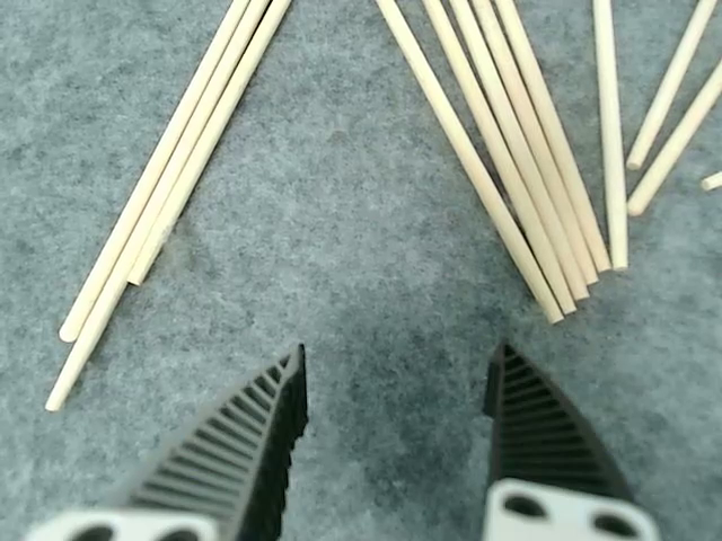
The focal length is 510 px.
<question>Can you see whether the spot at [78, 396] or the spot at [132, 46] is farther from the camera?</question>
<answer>The spot at [132, 46]</answer>
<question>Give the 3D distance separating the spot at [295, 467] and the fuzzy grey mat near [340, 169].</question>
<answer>About 4in</answer>
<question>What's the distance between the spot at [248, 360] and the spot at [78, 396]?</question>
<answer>About 2in</answer>
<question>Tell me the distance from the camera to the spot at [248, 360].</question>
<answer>About 6in</answer>
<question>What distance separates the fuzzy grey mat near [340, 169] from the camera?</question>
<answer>About 6in</answer>
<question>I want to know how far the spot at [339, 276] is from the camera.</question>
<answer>About 6in</answer>
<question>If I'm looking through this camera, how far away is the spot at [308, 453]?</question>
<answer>About 6in</answer>
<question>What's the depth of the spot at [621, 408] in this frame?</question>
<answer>About 6in</answer>
